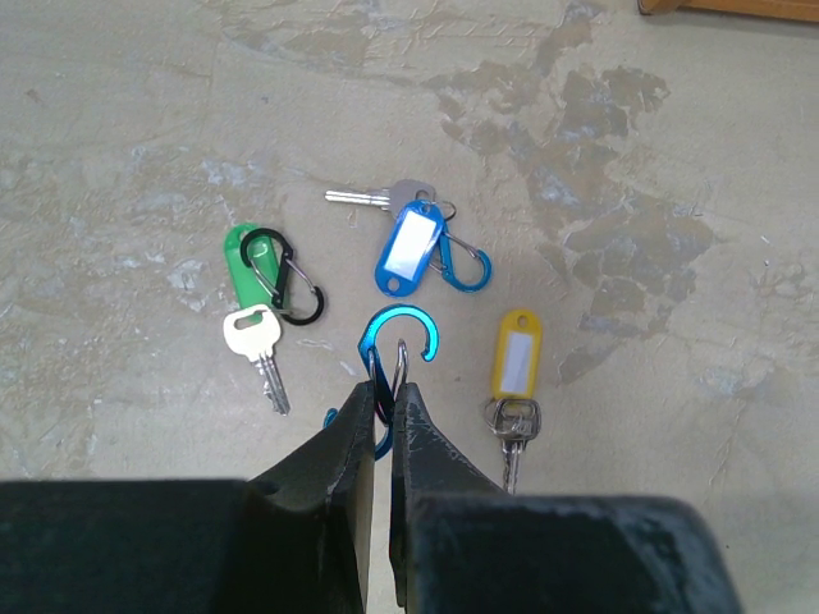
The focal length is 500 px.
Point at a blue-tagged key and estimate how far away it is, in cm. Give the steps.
Location: (419, 224)
Endpoints: (389, 294), (430, 202)
Span in the image = √((430 − 389)² + (294 − 202)²) = 101 px
Real span ≈ 4.8 cm
Distance = focal length × real span / span in the image = 500 × 4.8 / 101 = 23.8 cm
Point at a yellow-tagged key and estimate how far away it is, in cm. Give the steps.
Location: (516, 354)
Endpoints: (511, 396), (523, 310)
Span in the image = √((523 − 511)² + (396 − 310)²) = 87 px
Real span ≈ 4.3 cm
Distance = focal length × real span / span in the image = 500 × 4.3 / 87 = 24.7 cm
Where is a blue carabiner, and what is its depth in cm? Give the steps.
Location: (448, 267)
Endpoints: (439, 248), (487, 283)
Span in the image = √((487 − 439)² + (283 − 248)²) = 59 px
Real span ≈ 2.9 cm
Distance = focal length × real span / span in the image = 500 × 2.9 / 59 = 24.6 cm
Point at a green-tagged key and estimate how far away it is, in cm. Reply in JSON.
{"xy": [251, 293], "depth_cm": 23.3}
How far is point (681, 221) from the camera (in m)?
0.264
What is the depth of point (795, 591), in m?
0.256
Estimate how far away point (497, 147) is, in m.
0.256
